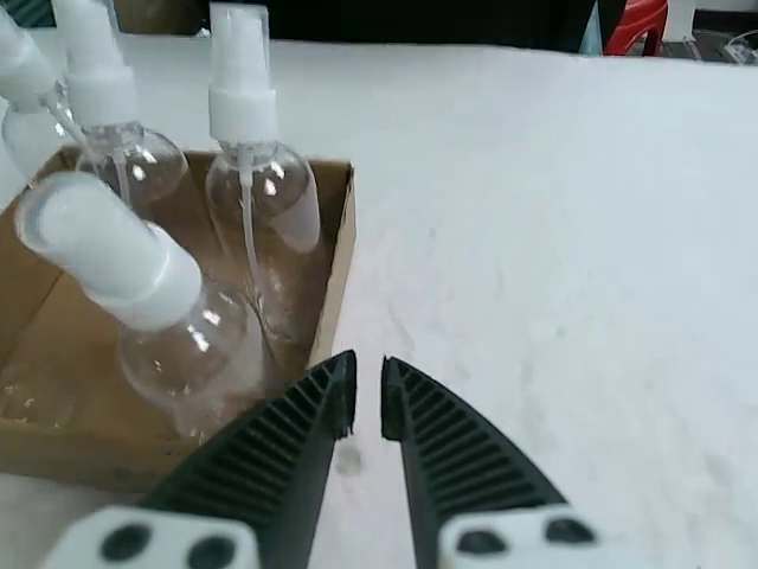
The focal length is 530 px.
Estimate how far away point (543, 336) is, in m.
0.283
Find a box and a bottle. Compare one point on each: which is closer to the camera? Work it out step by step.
Box: at (114, 443), depth ≈ 19.2 cm
Bottle: at (262, 198), depth ≈ 21.8 cm
Compare the depths: 19.2 < 21.8
Closer: box
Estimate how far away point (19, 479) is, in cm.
23.3
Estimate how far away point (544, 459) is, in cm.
24.0
